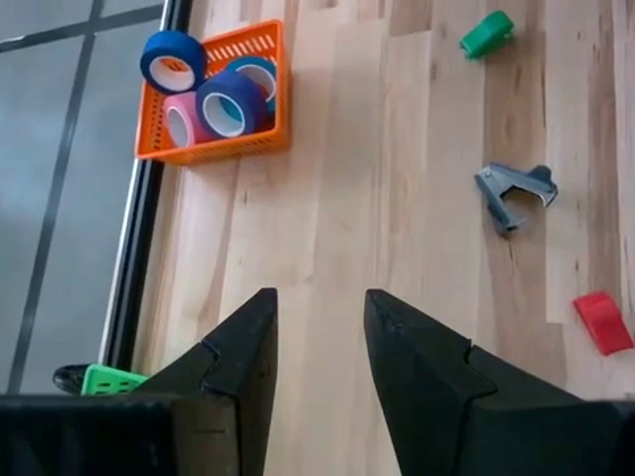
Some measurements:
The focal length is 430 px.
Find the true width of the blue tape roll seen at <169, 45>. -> Around 2.4 inches, I'd say.
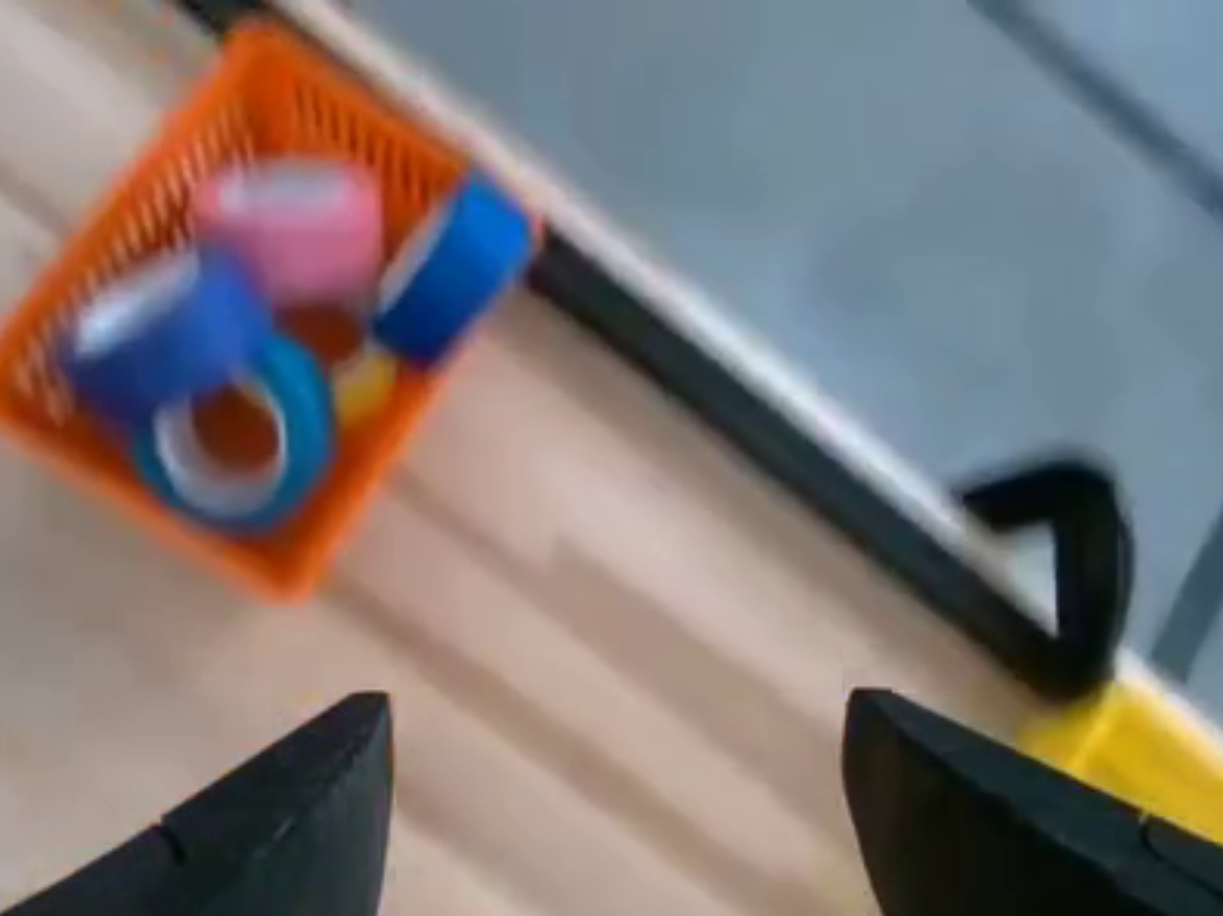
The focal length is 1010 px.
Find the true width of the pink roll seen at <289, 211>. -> Around 2.0 inches, I'd say.
